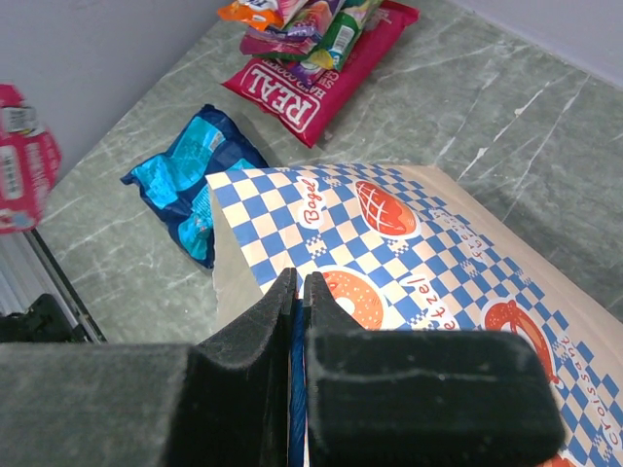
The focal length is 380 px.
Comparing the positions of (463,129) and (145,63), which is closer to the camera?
(463,129)

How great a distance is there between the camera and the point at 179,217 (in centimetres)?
52.5

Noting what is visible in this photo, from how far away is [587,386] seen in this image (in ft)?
0.756

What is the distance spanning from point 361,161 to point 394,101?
0.326 ft

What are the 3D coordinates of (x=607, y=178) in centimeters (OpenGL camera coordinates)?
(33.5, 6.1, -43.8)

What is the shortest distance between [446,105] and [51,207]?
0.656 metres

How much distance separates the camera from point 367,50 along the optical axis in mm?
515

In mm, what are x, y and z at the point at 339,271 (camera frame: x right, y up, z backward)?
(11, -23, -214)

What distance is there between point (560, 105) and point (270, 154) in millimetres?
388

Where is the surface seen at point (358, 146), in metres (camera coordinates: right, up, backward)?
(0.055, 0.117, -0.531)

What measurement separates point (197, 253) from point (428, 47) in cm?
43.5

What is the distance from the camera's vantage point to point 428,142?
0.506 meters

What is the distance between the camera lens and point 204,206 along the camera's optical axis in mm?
496

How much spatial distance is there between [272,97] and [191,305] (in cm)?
31.0

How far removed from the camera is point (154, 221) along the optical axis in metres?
0.583

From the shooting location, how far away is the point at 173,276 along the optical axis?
54.6 cm

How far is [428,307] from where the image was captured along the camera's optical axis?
0.711 feet

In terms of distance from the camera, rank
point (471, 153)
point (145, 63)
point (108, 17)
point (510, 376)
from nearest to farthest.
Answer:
point (510, 376) → point (471, 153) → point (108, 17) → point (145, 63)

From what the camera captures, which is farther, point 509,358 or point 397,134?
point 397,134

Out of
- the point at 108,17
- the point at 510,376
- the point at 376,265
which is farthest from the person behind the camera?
the point at 108,17

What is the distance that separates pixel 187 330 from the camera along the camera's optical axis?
51.8cm

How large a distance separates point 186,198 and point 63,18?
1.038ft
